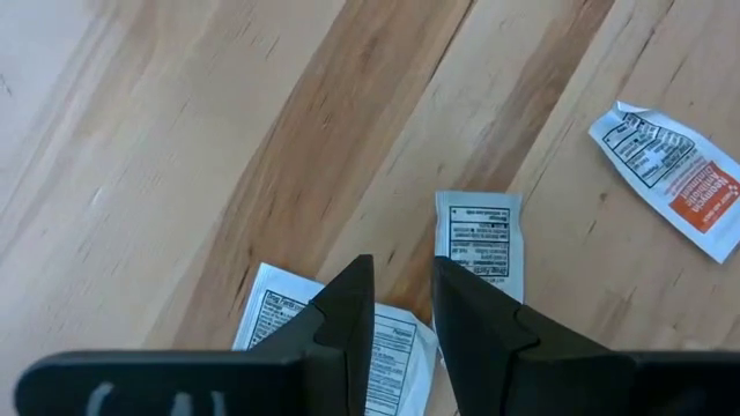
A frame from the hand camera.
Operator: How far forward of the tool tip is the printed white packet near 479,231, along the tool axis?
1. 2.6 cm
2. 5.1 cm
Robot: 1
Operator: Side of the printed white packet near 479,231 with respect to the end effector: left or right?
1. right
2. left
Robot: 1
